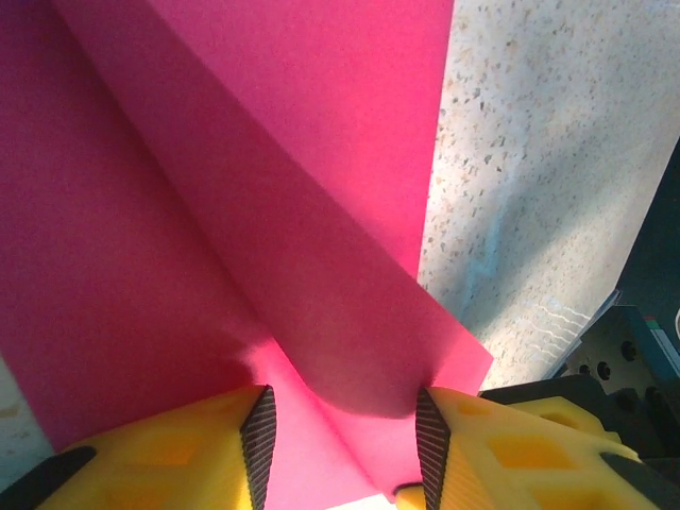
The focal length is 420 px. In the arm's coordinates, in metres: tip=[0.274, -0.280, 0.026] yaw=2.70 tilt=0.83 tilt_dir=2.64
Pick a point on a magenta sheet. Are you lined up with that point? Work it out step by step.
Magenta sheet: pixel (274, 215)
Going straight down, the gripper lands at: (336, 399)
Offset right in the image: about -0.007 m
Offset up in the image: about 0.047 m
Image right, in the arm's axes = (cos(yaw), sin(yaw)) = (cos(2.70), sin(2.70)) = (-0.904, 0.427)
Image up, in the arm's axes = (-sin(yaw), cos(yaw)) = (-0.427, -0.904)
Move = offset right * image right + offset up * image up = -0.007 * (-0.904, 0.427) + 0.047 * (-0.427, -0.904) = (-0.014, -0.045) m
New position = tip + move = (0.274, -0.280) + (-0.014, -0.045) = (0.260, -0.325) m
Length of the move = sqrt((-0.014)^2 + (-0.045)^2) = 0.047 m
Lined up (within 0.02 m)? 0.047 >= 0.02, so no
